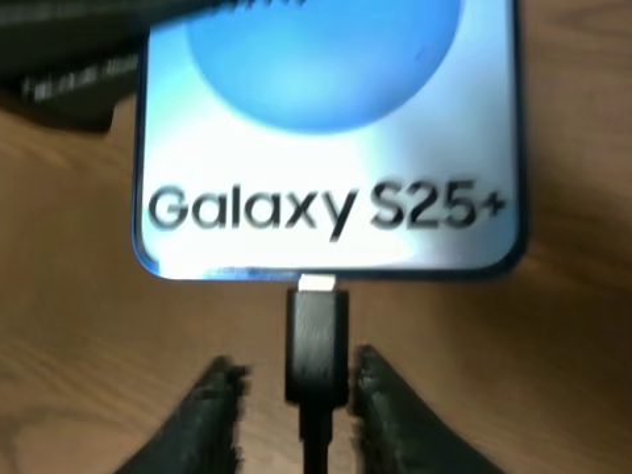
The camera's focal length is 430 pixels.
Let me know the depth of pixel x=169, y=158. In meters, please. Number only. 0.083
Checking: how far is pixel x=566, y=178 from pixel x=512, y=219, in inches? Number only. 11.6
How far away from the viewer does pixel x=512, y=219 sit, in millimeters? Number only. 75
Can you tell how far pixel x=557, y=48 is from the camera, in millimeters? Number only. 376
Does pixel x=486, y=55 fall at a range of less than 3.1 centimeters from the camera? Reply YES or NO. NO.
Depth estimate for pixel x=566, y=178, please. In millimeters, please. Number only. 325
